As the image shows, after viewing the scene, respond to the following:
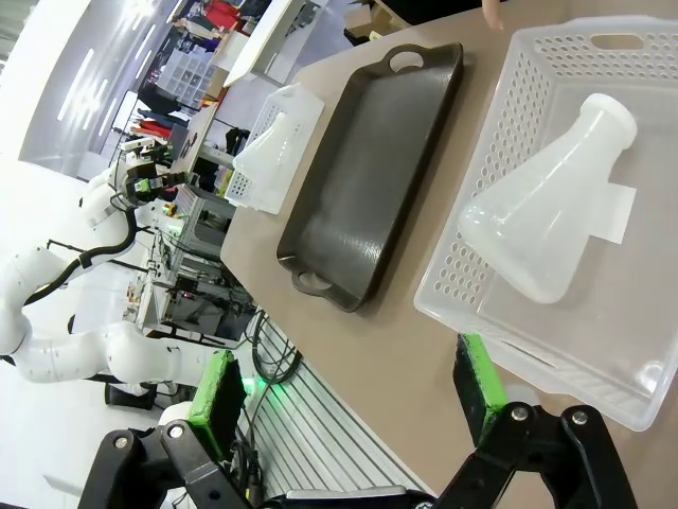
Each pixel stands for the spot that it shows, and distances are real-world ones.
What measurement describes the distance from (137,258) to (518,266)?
3.188m

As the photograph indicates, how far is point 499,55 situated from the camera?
1.340ft

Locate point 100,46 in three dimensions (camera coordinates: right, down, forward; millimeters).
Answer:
(-3385, -3079, 4047)

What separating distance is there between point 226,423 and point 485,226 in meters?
0.192

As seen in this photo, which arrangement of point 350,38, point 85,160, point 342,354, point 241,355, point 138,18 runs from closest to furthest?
1. point 342,354
2. point 241,355
3. point 350,38
4. point 138,18
5. point 85,160

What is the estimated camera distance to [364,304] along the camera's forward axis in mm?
493

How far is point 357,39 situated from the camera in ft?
7.474

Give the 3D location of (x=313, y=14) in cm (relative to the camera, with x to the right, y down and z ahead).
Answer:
(-35.1, -330.6, 434.4)

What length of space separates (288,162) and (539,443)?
2.490ft

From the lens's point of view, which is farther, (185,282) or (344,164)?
(185,282)

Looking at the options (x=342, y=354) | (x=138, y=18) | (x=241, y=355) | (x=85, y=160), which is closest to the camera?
(x=342, y=354)

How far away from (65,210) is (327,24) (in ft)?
11.632

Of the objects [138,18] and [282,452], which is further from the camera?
[138,18]

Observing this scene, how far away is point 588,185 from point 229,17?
233.59 inches

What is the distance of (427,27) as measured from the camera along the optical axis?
55.0 cm

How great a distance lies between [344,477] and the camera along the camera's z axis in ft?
1.995

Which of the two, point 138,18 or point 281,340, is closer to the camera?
point 281,340

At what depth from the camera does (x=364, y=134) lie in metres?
0.605

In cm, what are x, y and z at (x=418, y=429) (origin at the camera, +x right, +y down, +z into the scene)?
(8.2, 17.2, 36.8)

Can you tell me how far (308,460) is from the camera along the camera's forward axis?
0.703 m

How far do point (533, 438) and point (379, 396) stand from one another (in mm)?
360

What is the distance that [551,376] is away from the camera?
0.755 feet

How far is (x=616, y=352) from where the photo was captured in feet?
0.767
